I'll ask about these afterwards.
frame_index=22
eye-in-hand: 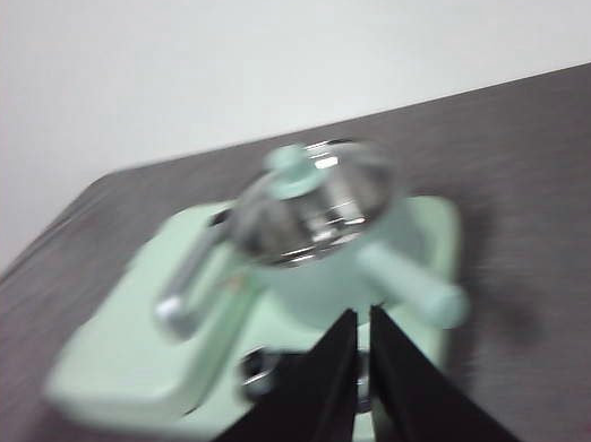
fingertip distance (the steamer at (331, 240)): 24.2 cm
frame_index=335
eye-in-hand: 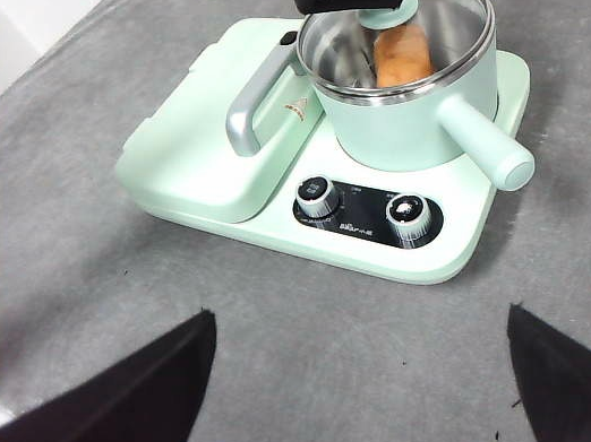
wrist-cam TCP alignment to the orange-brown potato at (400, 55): right: 3.1 cm and up: 3.5 cm
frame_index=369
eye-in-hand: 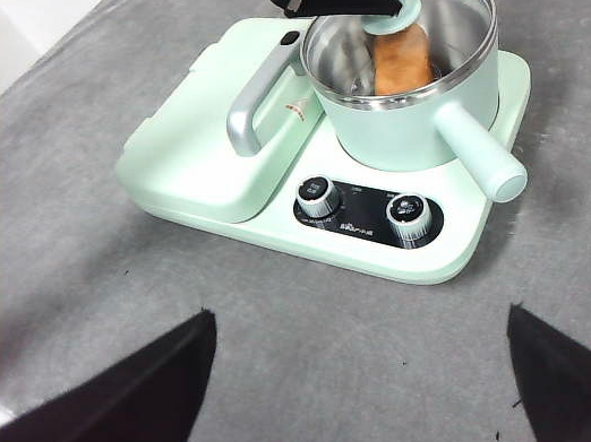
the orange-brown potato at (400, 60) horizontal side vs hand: right
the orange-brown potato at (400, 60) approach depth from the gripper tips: 31.3 cm
